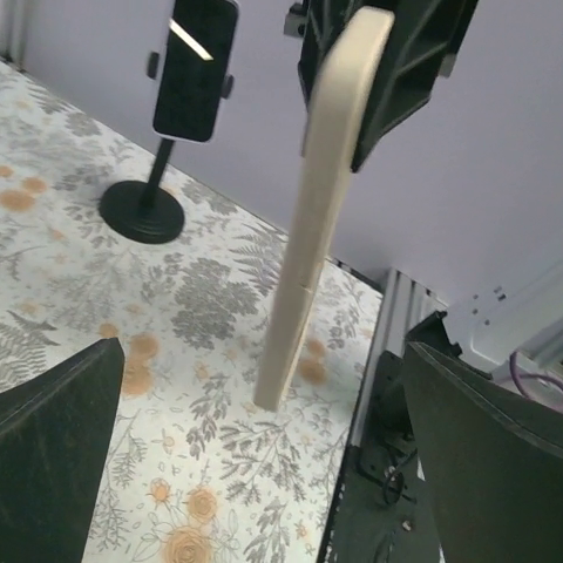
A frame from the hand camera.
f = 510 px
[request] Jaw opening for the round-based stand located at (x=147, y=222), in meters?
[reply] About 0.072 meters.
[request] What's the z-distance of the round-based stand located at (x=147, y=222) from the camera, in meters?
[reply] About 0.647 meters.
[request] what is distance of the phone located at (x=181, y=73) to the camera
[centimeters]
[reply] About 51.5 centimeters.
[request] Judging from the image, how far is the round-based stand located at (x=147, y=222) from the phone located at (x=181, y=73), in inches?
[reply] About 7.9 inches.
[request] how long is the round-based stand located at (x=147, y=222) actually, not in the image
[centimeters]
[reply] About 11.0 centimeters.
